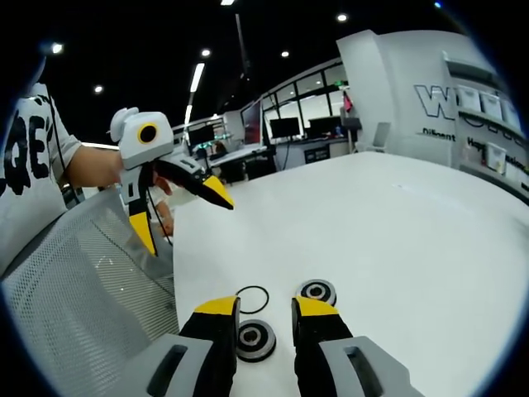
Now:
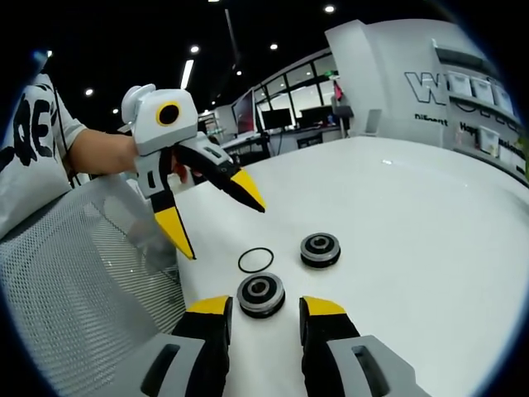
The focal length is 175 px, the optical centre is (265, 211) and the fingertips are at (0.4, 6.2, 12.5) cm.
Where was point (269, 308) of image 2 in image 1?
[261, 355]
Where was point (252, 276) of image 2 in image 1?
[246, 322]
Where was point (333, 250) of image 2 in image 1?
[330, 299]
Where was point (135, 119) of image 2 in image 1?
[120, 138]
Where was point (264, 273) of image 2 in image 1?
[257, 319]
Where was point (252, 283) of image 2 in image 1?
[244, 330]
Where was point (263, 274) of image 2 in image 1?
[256, 320]
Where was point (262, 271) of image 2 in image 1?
[257, 314]
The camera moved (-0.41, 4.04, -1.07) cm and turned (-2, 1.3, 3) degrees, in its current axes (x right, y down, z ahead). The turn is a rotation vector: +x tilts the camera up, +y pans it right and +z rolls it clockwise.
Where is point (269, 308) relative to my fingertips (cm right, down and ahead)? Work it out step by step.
Same point in image 1: (261, 355)
Lens distortion: too large to triangulate
Estimated depth ~ 12.6 cm
Right of the camera ~ 0.3 cm
Down from the camera ~ 7.8 cm
Offset = (right, down, depth) - fingertips = (0.3, 7.8, 12.6) - (0.4, 6.2, 12.5) = (-0.1, 1.6, 0.1) cm
Would the fingertips close on that exact spot? maybe
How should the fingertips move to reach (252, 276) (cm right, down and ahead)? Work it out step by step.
Same point in image 1: (246, 322)
Lens distortion: too large to triangulate
Estimated depth ~ 15.8 cm
Right of the camera ~ -1.3 cm
Down from the camera ~ 6.2 cm
Offset = (right, down, depth) - fingertips = (-1.3, 6.2, 15.8) - (0.4, 6.2, 12.5) = (-1.7, 0.0, 3.3) cm
Would the fingertips close on that exact spot? no
